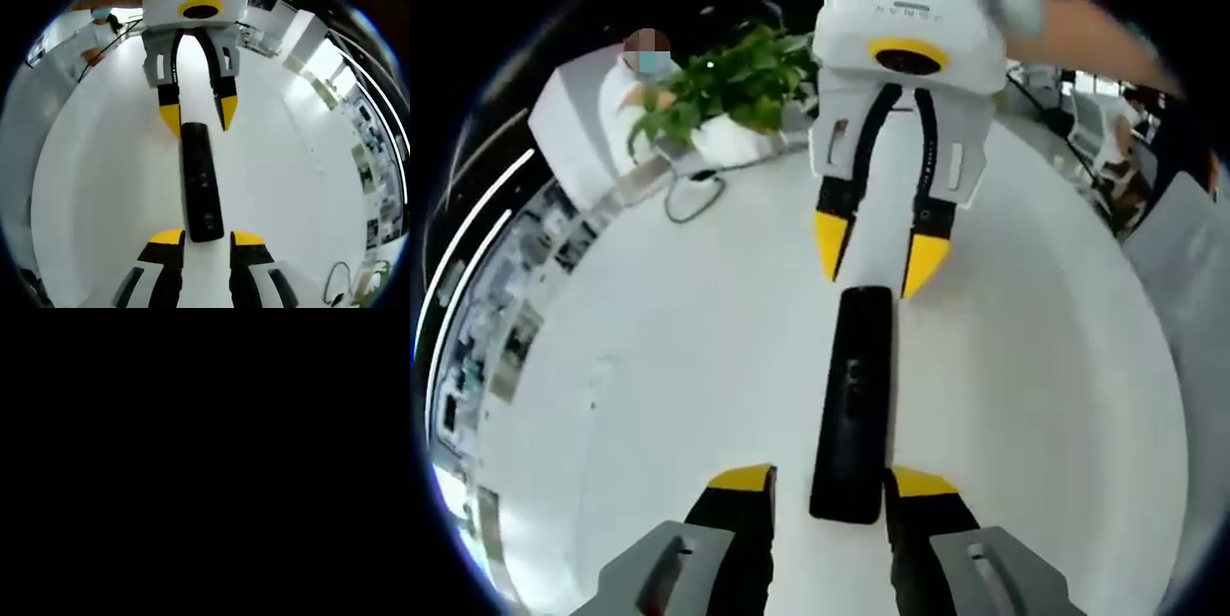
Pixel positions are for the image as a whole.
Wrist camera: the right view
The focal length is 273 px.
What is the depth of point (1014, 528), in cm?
9.9
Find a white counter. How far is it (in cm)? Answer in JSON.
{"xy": [654, 385], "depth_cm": 20.9}
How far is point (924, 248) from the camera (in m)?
0.15
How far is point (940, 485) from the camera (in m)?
0.08
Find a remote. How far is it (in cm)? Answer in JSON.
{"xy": [854, 402], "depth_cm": 15.4}
